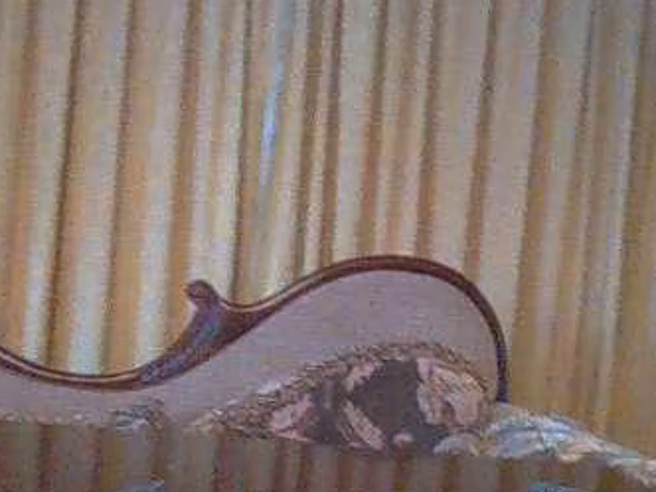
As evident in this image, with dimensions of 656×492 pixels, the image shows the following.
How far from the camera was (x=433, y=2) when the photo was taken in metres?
2.658

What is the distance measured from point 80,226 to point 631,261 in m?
1.838

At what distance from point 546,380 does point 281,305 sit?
1.116 metres

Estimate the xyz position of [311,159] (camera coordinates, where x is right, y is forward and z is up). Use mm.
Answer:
(-55, 2553, 277)

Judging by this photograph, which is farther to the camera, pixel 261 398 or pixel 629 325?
pixel 629 325

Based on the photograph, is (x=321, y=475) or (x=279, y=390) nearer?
(x=321, y=475)

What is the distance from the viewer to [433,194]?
261.9 cm

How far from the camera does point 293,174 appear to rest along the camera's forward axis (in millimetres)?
2529

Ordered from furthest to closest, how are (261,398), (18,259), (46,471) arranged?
(18,259)
(261,398)
(46,471)

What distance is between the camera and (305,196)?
2.538 meters

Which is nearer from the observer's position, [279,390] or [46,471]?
[46,471]

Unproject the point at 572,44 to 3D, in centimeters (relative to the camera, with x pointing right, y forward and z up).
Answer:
(82.4, 269.8, 67.6)

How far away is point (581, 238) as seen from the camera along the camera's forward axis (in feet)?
8.786

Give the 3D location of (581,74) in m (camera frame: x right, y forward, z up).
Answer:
(0.859, 2.696, 0.577)

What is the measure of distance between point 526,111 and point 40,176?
63.10 inches

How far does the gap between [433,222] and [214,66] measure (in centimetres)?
87.5

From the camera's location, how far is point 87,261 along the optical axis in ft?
8.046

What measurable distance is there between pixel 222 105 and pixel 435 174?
735mm

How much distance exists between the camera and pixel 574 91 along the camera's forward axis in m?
2.690

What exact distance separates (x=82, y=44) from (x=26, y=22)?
18.4 centimetres

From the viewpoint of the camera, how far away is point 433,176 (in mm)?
2623

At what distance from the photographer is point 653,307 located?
2679mm

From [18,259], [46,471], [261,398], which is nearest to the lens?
[46,471]
